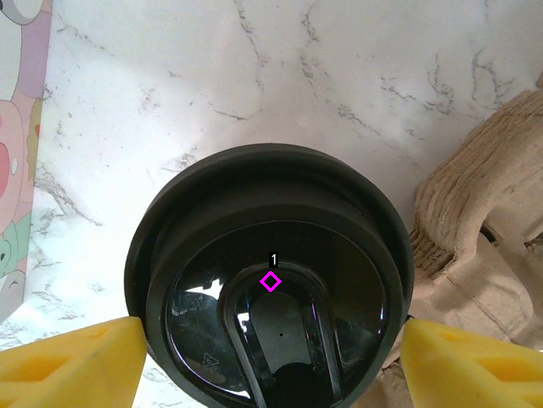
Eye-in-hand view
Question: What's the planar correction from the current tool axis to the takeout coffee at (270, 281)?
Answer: Aiming the tool tip at the takeout coffee at (270, 281) without moving forward requires 0.1cm to the left and 1.6cm up.

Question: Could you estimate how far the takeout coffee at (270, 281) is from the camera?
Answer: The image puts the takeout coffee at (270, 281) at a depth of 8.8cm.

